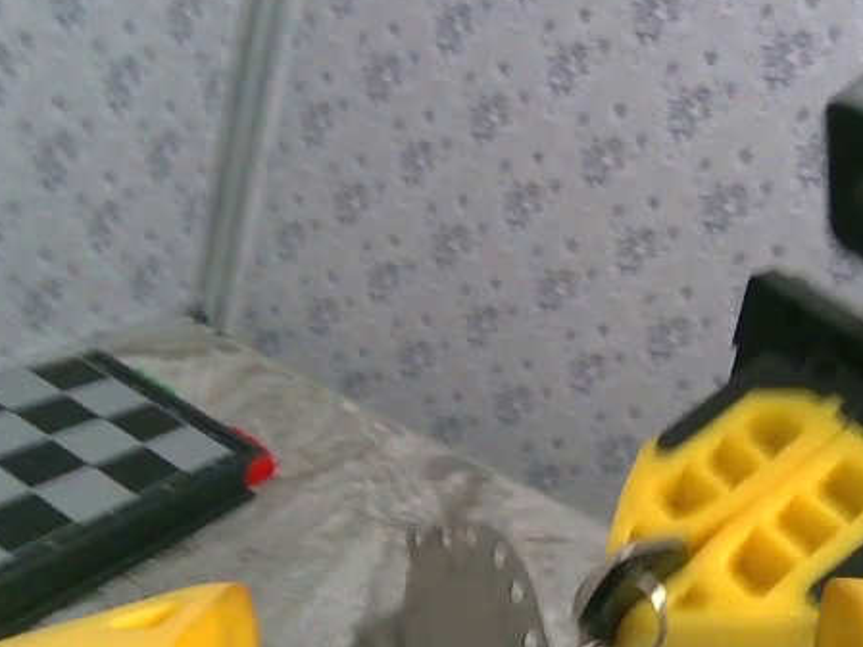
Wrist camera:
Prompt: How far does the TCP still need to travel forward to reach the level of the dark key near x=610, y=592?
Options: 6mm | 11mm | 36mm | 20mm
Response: 36mm

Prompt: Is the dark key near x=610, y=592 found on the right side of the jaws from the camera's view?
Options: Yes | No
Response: Yes

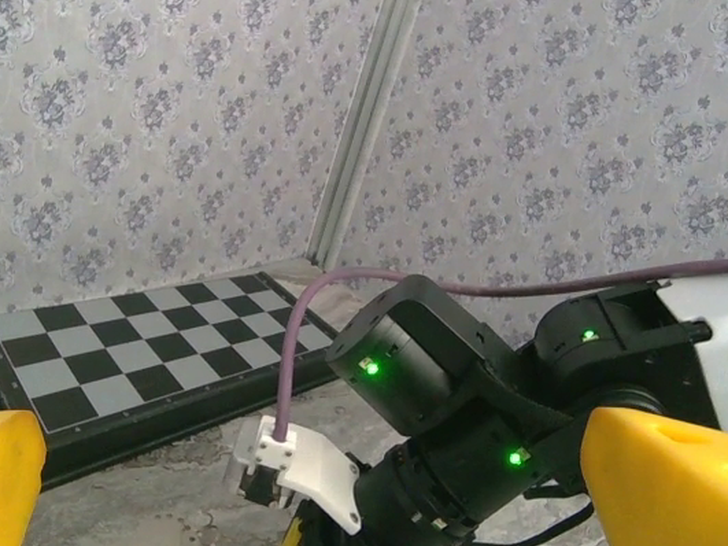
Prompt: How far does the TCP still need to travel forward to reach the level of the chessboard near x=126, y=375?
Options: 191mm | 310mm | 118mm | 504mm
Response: 310mm

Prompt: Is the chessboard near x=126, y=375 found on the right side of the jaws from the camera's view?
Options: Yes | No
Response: No

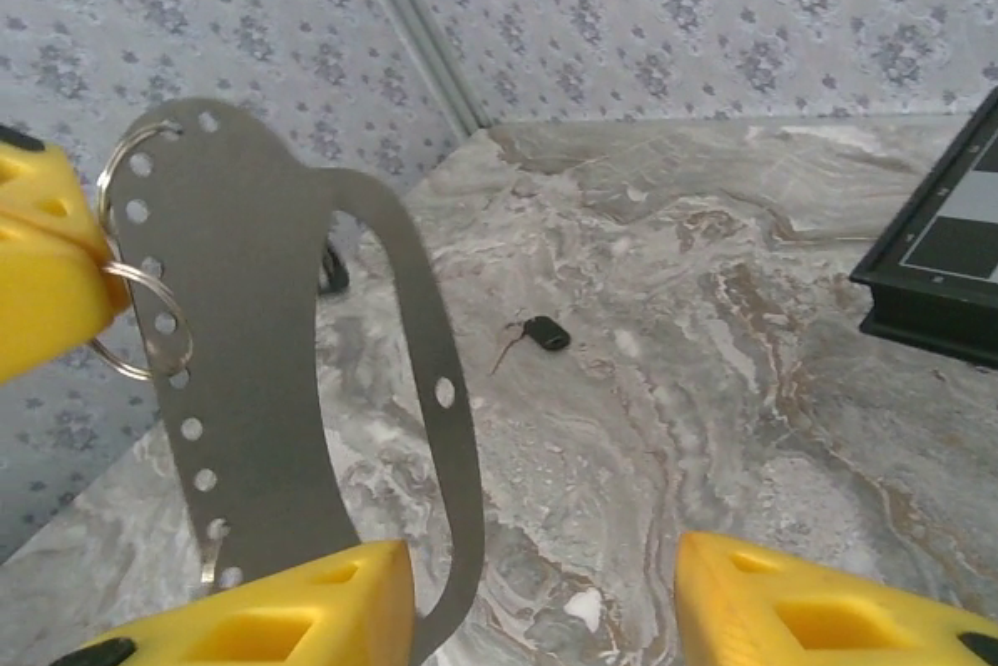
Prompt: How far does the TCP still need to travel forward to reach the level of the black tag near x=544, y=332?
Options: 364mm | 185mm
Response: 364mm

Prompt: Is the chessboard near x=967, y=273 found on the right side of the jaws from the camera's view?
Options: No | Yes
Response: Yes

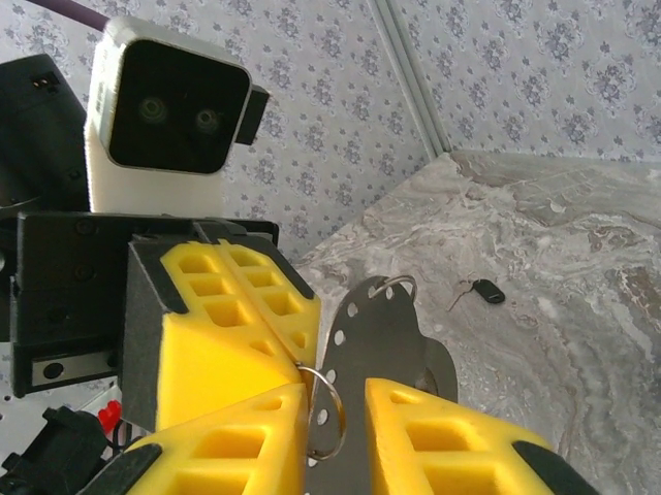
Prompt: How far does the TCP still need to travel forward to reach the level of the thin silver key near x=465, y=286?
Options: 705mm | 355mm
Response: 355mm

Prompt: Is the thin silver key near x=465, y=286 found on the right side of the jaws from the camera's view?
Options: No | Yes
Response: Yes

